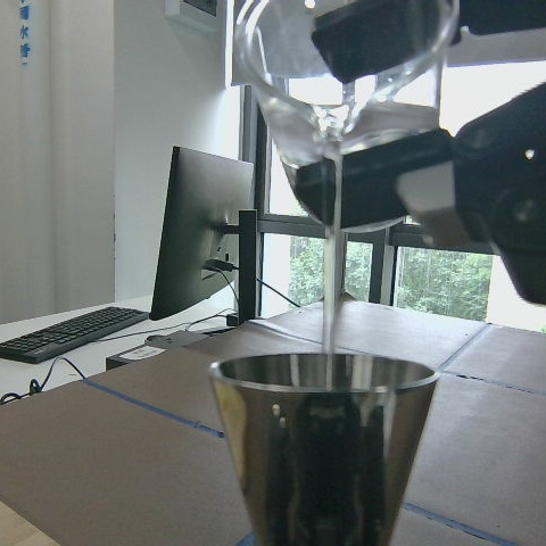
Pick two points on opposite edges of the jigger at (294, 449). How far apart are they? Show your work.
Physical size ≈ 7.6 cm
Edges: (230, 449), (415, 449)
Apparent size = 415 - 230 = 185 px
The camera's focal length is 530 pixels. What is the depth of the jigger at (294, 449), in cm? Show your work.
Depth = focal length · physical size / apparent size = 530 · 7.6 / 185 = 21.8 cm
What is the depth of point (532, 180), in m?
0.135
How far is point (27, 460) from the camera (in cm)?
54.4
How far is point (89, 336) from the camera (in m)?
1.261
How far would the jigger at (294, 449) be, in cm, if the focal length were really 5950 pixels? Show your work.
Depth = focal length · physical size / apparent size = 5950 · 7.6 / 185 = 244.4 cm
